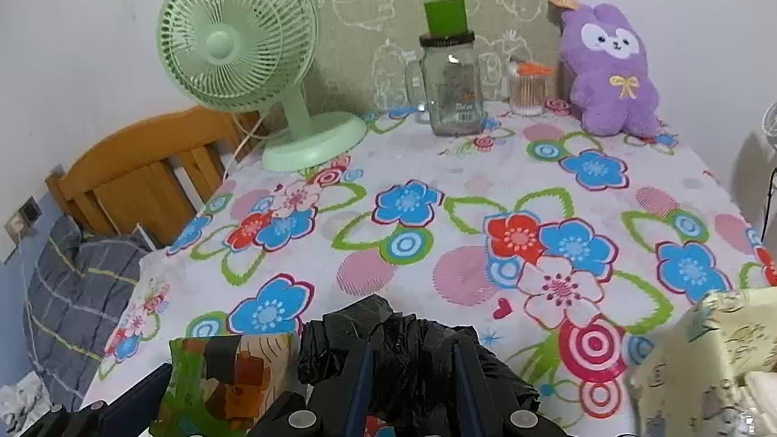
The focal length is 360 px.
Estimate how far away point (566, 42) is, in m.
0.400
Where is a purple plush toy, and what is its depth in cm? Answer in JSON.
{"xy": [615, 93], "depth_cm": 37.2}
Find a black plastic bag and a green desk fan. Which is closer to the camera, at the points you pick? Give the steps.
Black plastic bag: at (412, 378), depth ≈ 12.7 cm
Green desk fan: at (239, 22), depth ≈ 28.8 cm
Depths: 12.7 < 28.8
Closer: black plastic bag
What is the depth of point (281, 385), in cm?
12.2
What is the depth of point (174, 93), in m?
0.562
